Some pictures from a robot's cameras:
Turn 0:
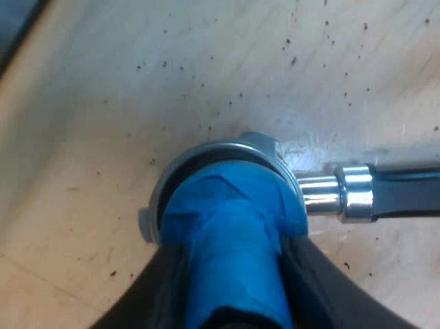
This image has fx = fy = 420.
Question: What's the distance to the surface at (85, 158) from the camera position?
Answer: roughly 19.0 centimetres

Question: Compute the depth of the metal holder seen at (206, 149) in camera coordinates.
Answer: roughly 14.7 centimetres

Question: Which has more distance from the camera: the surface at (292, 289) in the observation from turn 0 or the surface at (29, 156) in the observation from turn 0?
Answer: the surface at (29, 156) in the observation from turn 0

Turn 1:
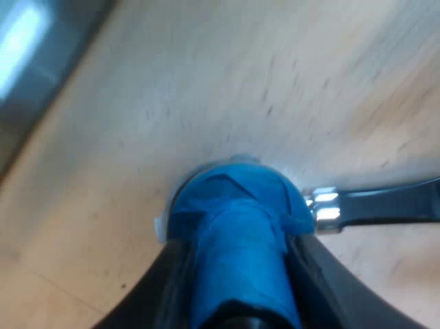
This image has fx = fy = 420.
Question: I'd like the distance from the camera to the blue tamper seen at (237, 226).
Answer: roughly 11.0 centimetres

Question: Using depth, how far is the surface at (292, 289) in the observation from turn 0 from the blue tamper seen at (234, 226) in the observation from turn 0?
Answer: roughly 2.3 centimetres

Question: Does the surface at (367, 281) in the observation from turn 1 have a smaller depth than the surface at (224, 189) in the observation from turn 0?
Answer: no

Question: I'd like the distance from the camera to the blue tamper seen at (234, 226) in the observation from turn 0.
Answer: roughly 11.0 centimetres

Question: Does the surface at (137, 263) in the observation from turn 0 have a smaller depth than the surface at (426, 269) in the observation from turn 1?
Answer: yes

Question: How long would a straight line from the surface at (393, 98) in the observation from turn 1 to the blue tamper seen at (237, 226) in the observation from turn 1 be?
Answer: roughly 17.7 centimetres

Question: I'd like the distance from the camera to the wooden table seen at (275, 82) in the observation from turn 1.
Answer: roughly 24.7 centimetres

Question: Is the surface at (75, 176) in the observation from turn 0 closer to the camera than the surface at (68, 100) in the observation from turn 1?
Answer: yes

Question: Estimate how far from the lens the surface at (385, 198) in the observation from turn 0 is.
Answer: roughly 17.0 centimetres

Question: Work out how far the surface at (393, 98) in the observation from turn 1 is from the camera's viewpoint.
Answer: roughly 24.8 centimetres

